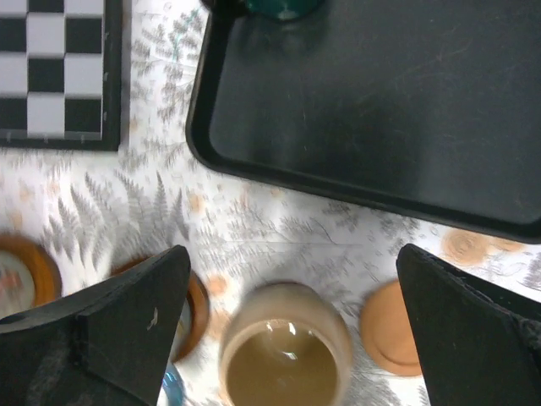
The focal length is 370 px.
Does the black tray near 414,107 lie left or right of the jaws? right
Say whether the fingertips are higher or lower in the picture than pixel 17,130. lower
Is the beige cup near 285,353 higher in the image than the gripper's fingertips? no
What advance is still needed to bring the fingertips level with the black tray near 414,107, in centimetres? 19.7 centimetres
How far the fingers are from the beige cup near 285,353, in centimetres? 22.4 centimetres
